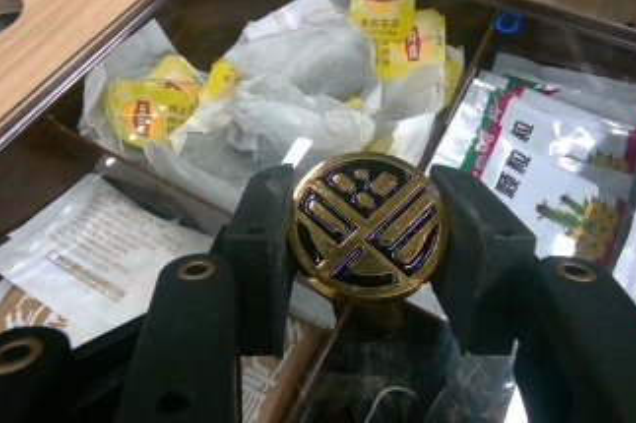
> How broad is the round gold-and-black knob at pixel x=367, y=223?
(A) 29 millimetres (B) 18 millimetres
A
> Tell me the distance from the viewpoint to the round gold-and-black knob at pixel x=367, y=223.
(A) 78 millimetres (B) 44 millimetres (C) 14 millimetres (D) 25 millimetres
A
